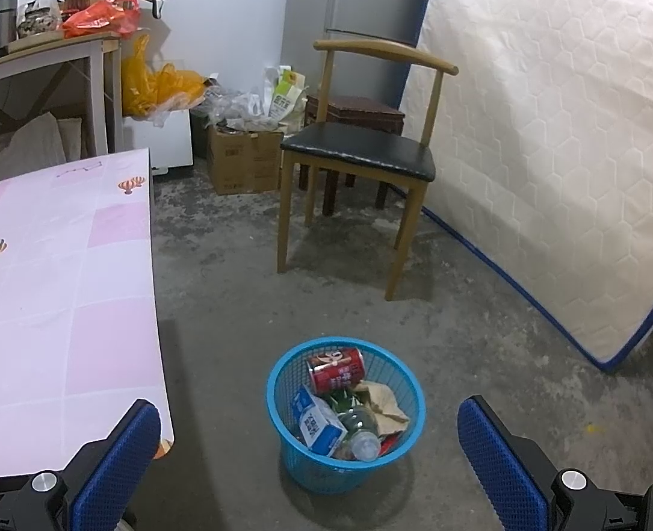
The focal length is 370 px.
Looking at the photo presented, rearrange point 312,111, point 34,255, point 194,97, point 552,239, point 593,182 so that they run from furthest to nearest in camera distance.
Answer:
1. point 194,97
2. point 312,111
3. point 552,239
4. point 593,182
5. point 34,255

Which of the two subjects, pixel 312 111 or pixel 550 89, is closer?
pixel 550 89

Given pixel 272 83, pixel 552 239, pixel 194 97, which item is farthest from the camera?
pixel 272 83

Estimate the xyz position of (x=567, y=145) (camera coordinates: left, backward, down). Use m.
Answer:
(-0.820, -1.022, -0.426)

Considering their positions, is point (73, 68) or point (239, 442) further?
point (73, 68)

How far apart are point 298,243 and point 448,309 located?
1.825ft

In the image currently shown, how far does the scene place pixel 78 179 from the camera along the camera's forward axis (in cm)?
47.2

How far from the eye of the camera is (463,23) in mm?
1292

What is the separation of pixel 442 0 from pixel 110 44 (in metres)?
1.41

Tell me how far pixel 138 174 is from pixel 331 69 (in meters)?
0.82

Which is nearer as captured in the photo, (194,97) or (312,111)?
(312,111)

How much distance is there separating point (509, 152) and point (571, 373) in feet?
2.66

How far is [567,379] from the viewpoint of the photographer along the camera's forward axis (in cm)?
91.8

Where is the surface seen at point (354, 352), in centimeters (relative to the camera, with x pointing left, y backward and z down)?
(-4.8, -60.9, 14.5)

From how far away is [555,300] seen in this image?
1.13m

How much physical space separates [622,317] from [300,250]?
1.12 metres

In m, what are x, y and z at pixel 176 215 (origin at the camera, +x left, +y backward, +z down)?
(0.584, -1.365, -0.207)

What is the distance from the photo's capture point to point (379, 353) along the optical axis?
632 millimetres

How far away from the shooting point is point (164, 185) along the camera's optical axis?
157.4 centimetres

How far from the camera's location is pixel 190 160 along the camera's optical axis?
1644 millimetres

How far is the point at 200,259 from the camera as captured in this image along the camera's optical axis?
1146 mm

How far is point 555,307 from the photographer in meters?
1.13

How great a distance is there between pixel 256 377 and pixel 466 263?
94.0cm
